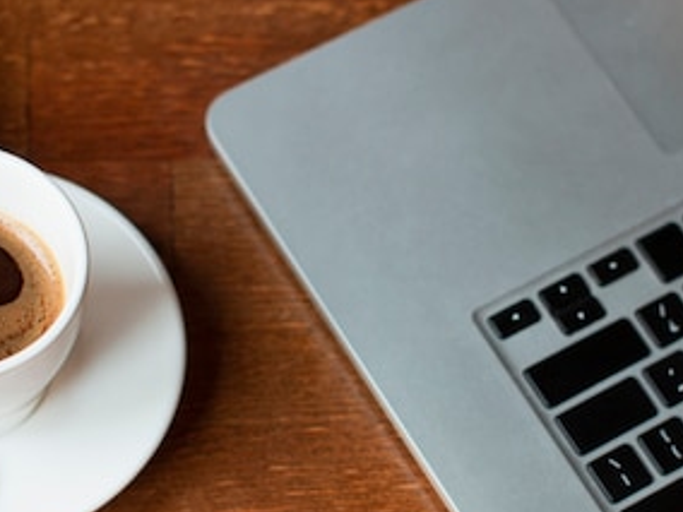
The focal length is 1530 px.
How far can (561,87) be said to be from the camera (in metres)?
0.75

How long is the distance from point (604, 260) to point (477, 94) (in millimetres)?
102

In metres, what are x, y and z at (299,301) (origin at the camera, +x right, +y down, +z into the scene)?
(-0.02, 0.02, 0.72)

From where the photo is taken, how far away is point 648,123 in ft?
2.45

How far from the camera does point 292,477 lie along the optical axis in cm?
68

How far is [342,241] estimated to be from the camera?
701 mm

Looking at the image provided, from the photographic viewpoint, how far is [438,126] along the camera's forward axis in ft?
2.39

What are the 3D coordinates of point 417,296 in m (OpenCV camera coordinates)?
(0.03, 0.02, 0.69)

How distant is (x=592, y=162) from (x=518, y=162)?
0.12ft

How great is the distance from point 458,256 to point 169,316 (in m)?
0.13

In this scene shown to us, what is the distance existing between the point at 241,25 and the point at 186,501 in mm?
242

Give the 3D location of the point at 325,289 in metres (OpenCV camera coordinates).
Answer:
(-0.01, 0.02, 0.69)

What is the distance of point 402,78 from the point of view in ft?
2.41

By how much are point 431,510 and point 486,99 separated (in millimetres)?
197

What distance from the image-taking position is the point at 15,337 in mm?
630

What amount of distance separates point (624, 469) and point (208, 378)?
188 mm

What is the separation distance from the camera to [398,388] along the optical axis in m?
0.68

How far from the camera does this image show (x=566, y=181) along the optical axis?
726 millimetres
